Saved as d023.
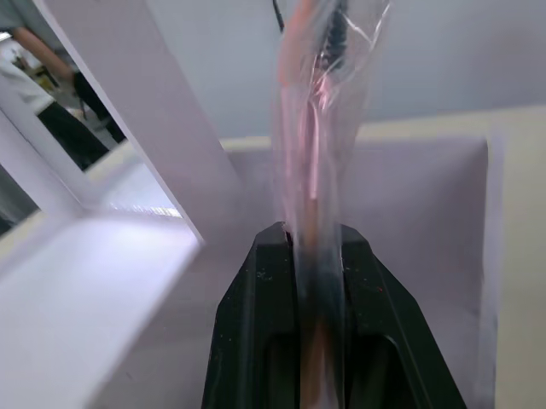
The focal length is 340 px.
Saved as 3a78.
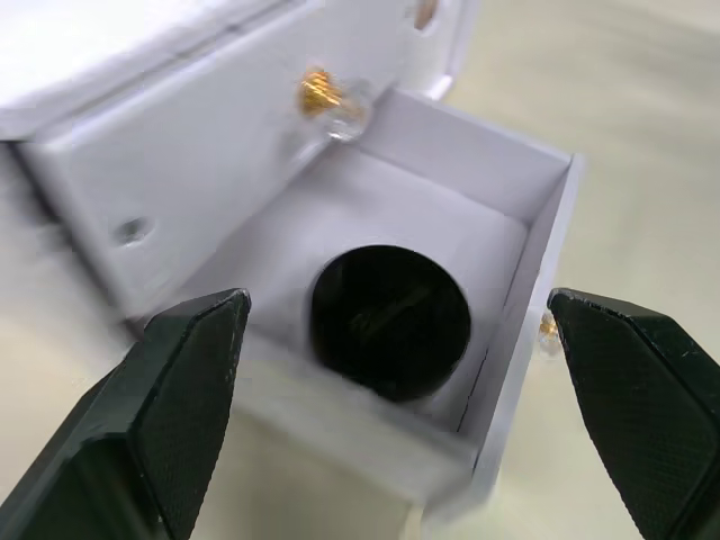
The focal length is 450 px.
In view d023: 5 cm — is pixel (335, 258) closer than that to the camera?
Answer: nope
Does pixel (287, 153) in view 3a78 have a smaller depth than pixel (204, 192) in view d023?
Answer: yep
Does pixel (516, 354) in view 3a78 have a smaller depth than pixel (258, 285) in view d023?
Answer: nope
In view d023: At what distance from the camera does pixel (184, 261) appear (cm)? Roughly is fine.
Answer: about 14 cm
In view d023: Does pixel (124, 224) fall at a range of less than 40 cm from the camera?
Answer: yep
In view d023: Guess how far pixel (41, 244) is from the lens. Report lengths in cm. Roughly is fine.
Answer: about 23 cm
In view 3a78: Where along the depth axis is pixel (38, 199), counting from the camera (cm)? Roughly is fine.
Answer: about 8 cm
